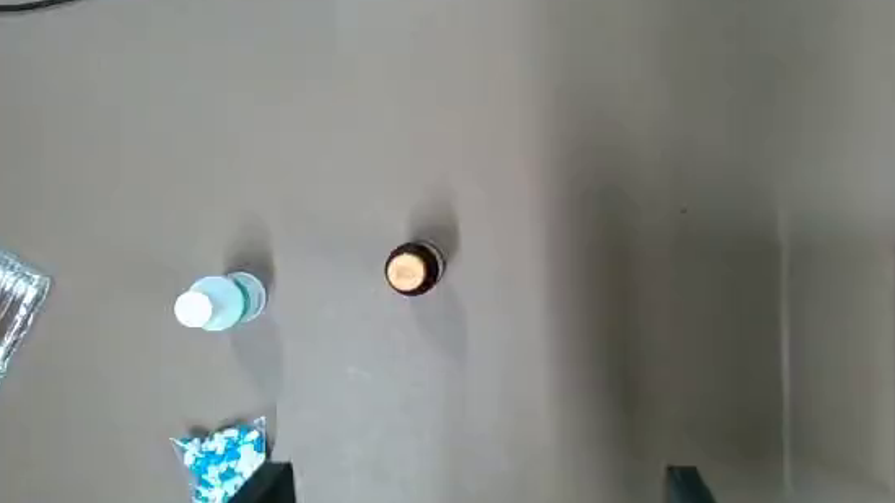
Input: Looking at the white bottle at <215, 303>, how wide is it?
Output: 4.7 centimeters.
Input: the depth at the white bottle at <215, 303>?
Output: 50.6 centimeters.
